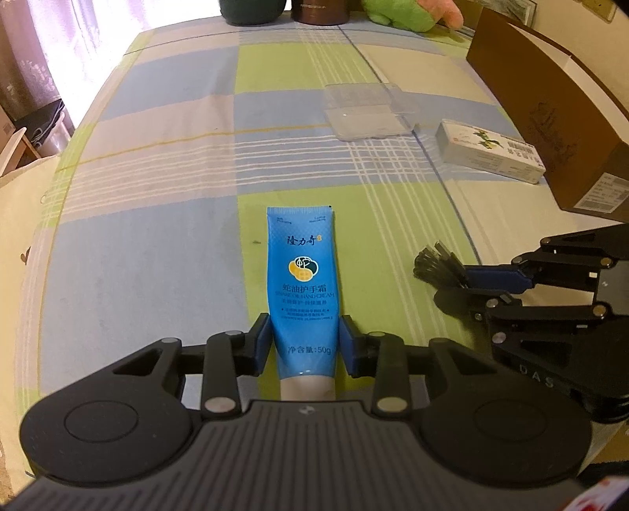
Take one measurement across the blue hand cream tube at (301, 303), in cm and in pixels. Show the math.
True size: about 3.8 cm
Opposite edges: (268, 304), (338, 302)
Size in the image = sqrt((338 - 268)^2 + (304 - 302)^2) = 70 px
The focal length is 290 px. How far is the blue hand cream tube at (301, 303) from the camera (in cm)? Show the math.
Distance from the camera = focal length * true size / size in the image = 290 * 3.8 / 70 = 15.7 cm
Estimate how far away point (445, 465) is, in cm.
3.9
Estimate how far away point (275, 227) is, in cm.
19.0
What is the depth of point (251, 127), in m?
0.257
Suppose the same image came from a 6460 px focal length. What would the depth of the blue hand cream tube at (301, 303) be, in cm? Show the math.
Distance from the camera = focal length * true size / size in the image = 6460 * 3.8 / 70 = 350.7 cm
